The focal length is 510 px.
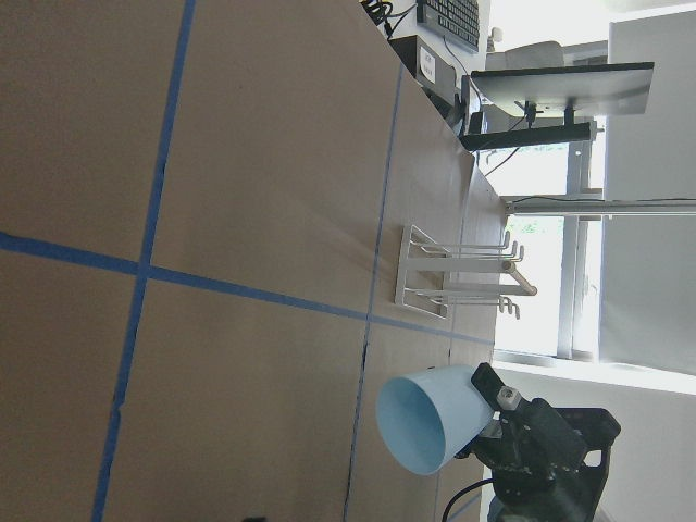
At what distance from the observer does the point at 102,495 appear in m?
0.363

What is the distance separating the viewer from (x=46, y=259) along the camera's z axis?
32.2cm

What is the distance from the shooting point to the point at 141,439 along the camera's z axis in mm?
392

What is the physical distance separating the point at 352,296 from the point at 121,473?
37.0 centimetres

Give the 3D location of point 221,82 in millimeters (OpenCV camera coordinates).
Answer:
(-113, -162, 450)

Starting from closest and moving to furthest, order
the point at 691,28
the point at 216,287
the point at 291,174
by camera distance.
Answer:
the point at 216,287 < the point at 291,174 < the point at 691,28

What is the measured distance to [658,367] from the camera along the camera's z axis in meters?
2.248

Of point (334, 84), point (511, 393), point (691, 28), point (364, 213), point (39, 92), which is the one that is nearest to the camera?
point (39, 92)

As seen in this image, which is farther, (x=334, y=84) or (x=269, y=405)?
(x=334, y=84)

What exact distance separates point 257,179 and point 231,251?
0.079 m

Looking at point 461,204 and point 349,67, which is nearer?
point 349,67

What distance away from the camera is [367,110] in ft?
2.272

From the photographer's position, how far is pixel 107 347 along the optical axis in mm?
363

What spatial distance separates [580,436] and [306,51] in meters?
0.490

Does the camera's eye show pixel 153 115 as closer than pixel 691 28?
Yes

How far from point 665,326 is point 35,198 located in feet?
8.328

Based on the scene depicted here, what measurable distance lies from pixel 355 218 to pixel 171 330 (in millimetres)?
328

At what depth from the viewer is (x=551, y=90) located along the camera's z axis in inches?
41.09

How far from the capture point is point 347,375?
67.8cm

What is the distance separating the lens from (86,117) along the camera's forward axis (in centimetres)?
34.2

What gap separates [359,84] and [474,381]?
1.332 feet

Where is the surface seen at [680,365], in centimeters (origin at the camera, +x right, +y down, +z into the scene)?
(145.5, 44.8, 220.9)

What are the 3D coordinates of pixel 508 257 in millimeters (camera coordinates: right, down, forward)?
(273, -11, 864)
